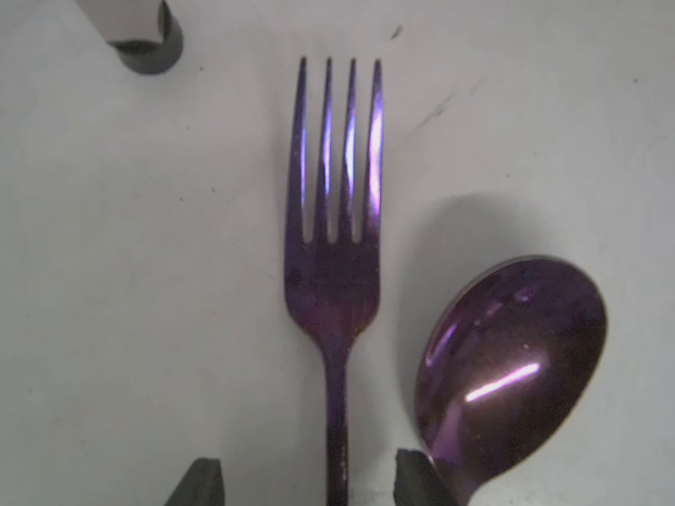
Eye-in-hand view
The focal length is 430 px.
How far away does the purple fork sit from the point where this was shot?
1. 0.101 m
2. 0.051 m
1.
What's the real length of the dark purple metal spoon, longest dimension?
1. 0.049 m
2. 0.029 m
1.
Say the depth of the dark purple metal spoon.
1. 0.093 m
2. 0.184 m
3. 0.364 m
1.
